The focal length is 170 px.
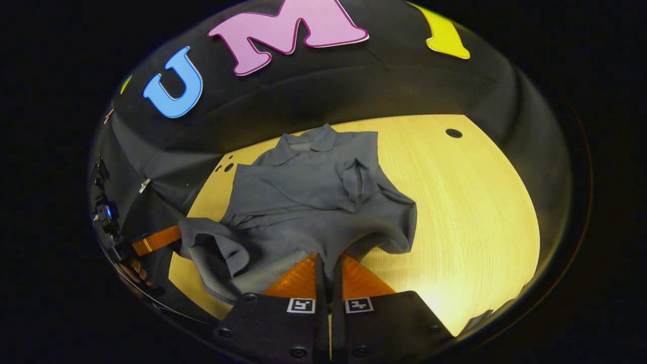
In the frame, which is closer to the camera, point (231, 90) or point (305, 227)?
point (305, 227)

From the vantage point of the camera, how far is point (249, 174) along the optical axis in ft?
1.371

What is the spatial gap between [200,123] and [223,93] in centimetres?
21.8

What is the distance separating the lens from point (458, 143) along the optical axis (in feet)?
1.087

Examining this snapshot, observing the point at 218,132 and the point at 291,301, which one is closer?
the point at 291,301

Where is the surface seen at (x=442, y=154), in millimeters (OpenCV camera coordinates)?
(299, -90, 328)

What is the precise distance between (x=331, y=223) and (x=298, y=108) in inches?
16.38

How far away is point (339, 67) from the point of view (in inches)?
12.41

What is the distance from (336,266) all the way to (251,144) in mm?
714

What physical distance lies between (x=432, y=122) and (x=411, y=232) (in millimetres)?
441

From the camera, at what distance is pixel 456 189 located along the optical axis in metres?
0.259

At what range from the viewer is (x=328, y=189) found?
0.346 metres

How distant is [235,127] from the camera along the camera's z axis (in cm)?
53.2

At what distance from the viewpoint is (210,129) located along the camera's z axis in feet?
1.695

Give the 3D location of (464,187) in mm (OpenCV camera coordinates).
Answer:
(299, 4, 252)

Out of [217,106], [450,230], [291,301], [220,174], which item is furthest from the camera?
[220,174]

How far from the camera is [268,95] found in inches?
15.78

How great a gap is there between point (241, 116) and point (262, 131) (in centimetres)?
11.6

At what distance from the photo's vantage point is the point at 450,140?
13.65 inches

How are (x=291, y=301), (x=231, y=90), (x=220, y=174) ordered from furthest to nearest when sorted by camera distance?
(x=220, y=174), (x=231, y=90), (x=291, y=301)

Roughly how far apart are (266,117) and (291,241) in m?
0.471

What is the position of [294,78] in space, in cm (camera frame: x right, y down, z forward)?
(-8.4, -33.7, 34.9)

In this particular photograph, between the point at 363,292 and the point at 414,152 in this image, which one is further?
the point at 414,152
